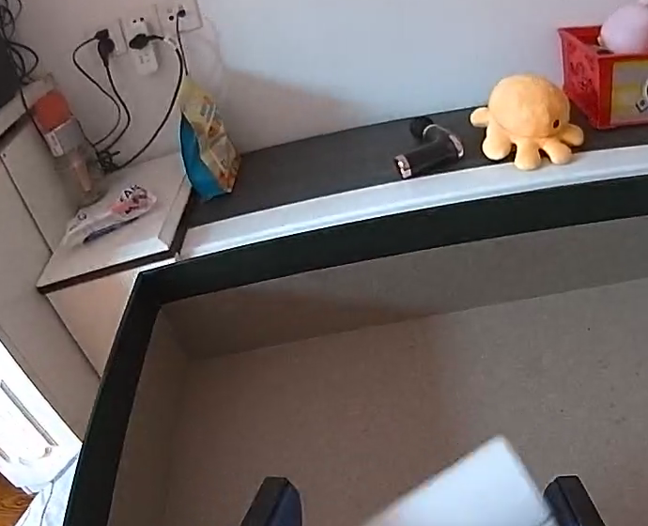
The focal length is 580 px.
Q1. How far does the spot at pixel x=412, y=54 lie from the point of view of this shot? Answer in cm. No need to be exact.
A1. 117 cm

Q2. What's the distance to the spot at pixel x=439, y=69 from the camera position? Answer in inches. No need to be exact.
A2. 47 in

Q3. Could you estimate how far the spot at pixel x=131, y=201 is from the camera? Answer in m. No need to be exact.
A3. 1.08 m

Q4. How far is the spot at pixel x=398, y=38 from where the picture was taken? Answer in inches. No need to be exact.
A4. 45 in

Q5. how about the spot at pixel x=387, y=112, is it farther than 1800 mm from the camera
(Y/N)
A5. N

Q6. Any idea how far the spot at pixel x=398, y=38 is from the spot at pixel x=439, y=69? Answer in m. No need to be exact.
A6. 0.11 m

